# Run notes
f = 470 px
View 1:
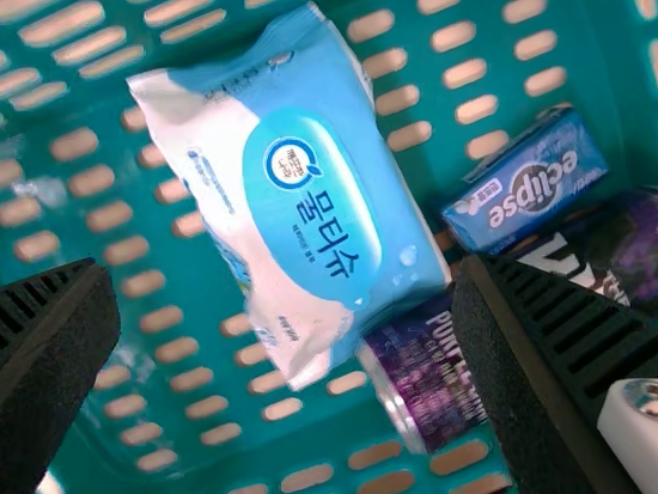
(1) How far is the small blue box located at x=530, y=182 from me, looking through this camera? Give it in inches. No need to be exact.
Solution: approx. 8 inches
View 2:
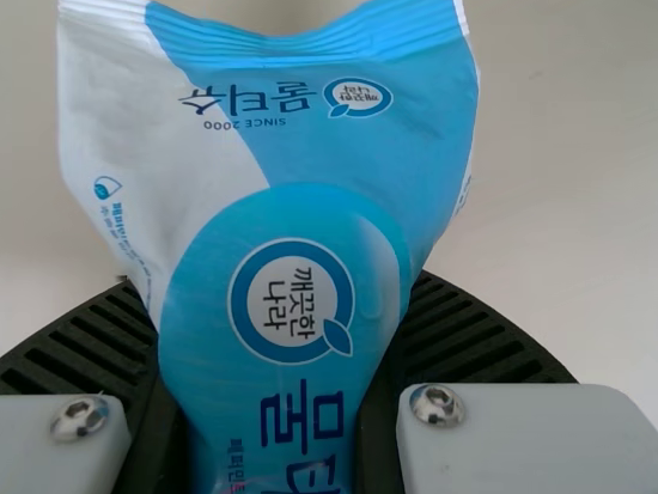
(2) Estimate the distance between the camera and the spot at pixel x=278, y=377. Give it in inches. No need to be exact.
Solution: approx. 3 inches
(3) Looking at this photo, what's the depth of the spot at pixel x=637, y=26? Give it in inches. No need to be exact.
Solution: approx. 7 inches
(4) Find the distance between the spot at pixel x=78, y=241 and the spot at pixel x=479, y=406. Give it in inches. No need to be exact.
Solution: approx. 5 inches
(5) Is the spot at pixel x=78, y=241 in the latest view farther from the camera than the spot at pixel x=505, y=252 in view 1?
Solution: no
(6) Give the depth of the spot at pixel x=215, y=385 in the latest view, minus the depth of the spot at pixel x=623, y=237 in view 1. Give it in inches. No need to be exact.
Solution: -5 inches
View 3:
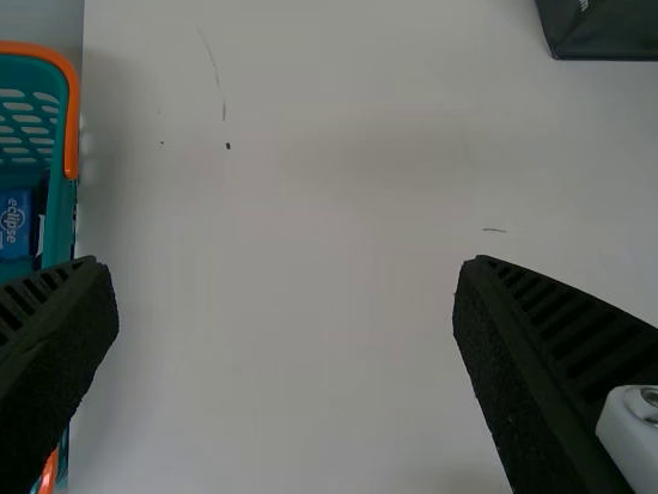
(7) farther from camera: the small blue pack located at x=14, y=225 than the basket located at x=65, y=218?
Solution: yes
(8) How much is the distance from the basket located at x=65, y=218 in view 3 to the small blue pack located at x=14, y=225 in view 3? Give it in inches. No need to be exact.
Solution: approx. 8 inches
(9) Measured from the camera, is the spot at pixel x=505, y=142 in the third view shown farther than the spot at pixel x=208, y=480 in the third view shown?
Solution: yes
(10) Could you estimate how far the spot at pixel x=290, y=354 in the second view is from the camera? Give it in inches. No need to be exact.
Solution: approx. 3 inches
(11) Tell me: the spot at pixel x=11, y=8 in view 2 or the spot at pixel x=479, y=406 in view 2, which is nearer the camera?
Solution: the spot at pixel x=479, y=406 in view 2
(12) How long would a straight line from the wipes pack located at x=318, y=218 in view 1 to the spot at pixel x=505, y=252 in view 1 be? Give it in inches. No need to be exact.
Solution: approx. 4 inches
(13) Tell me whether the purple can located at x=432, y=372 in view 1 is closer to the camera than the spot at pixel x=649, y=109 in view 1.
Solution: yes
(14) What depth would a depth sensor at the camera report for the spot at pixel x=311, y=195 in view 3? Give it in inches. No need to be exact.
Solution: approx. 16 inches
